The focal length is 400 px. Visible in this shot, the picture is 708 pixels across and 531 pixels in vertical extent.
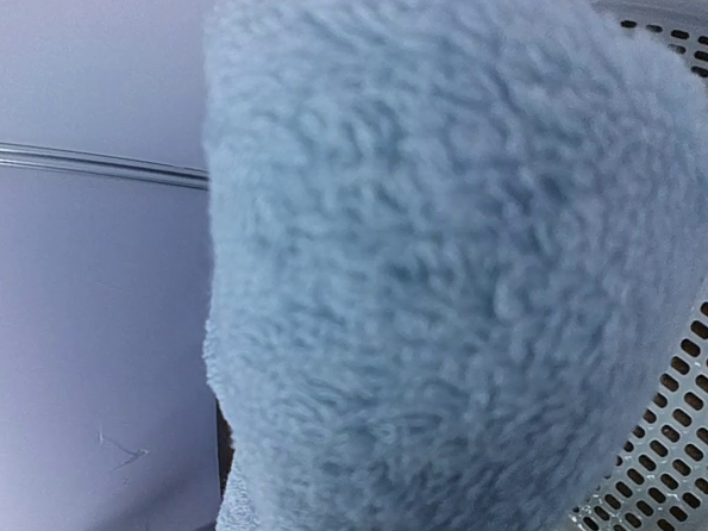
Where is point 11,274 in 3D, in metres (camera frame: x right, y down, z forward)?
(-0.580, 0.015, 0.511)

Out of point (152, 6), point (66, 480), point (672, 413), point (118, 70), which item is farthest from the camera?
point (66, 480)

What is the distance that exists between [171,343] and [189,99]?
1.428ft

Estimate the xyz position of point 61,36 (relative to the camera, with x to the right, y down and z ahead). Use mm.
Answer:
(-293, -229, 283)

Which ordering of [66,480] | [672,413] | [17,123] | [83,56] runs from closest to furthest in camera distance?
[672,413], [83,56], [17,123], [66,480]

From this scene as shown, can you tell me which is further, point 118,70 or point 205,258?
point 205,258

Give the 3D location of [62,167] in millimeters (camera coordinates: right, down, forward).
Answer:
(-519, -175, 574)

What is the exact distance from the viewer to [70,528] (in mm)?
498

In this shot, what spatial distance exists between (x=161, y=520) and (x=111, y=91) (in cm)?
73.6

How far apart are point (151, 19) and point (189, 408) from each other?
2.089ft

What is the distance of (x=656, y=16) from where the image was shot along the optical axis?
14.4 cm

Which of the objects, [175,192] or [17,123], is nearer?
[17,123]

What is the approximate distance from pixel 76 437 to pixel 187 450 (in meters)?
0.212

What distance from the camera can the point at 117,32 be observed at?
29.6cm

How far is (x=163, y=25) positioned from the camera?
29.7 centimetres

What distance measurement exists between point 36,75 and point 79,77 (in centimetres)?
6.2

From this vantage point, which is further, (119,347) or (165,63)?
(119,347)

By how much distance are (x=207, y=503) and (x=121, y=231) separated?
1.778 feet

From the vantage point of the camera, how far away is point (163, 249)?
680 millimetres

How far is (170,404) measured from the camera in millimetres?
656

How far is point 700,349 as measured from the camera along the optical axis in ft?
0.434

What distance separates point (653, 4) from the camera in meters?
0.140

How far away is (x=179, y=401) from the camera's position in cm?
66.7
